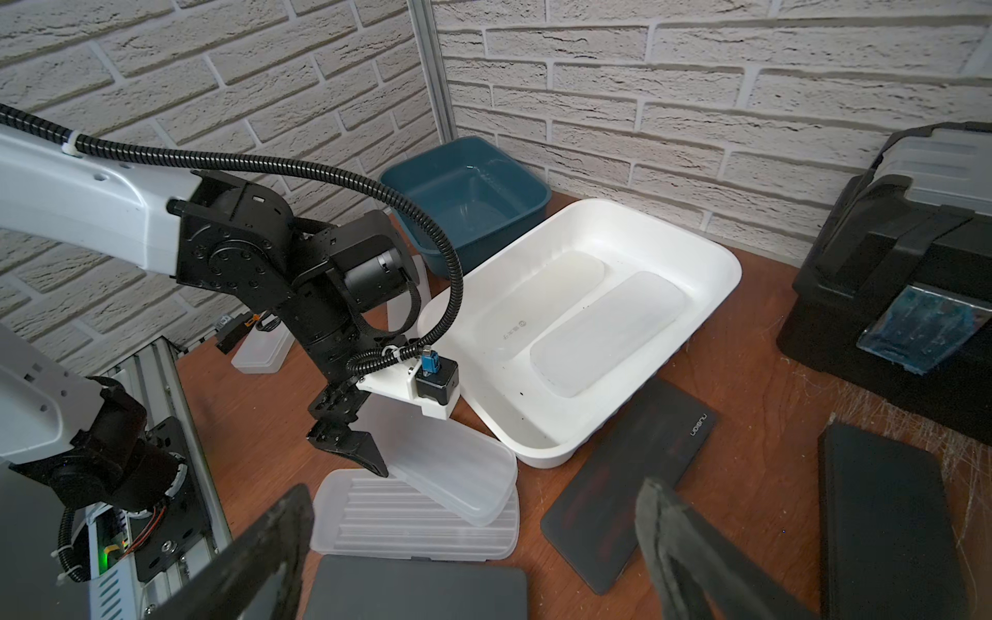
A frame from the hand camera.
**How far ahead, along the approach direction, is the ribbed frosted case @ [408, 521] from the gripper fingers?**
~15 cm

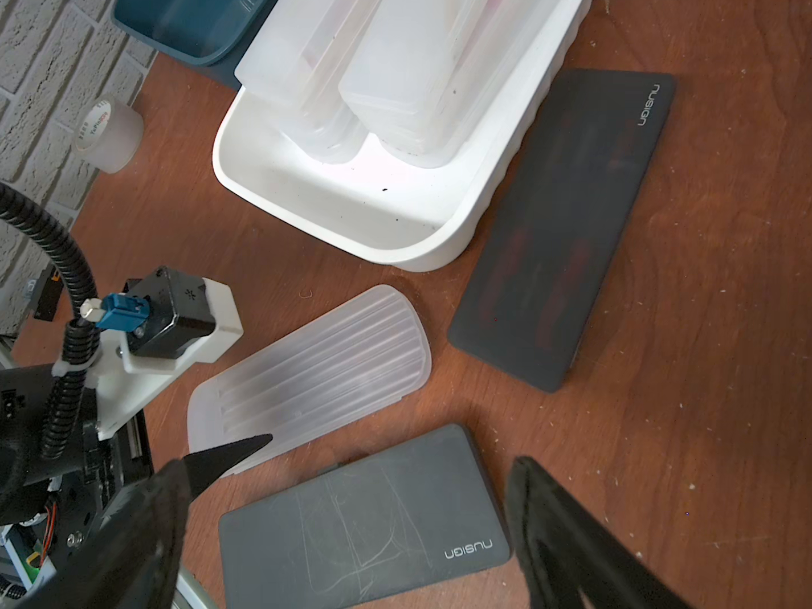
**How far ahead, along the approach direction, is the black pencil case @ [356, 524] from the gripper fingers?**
~8 cm

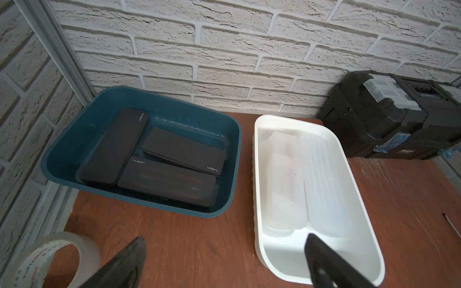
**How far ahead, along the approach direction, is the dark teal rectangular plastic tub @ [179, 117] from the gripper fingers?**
~38 cm

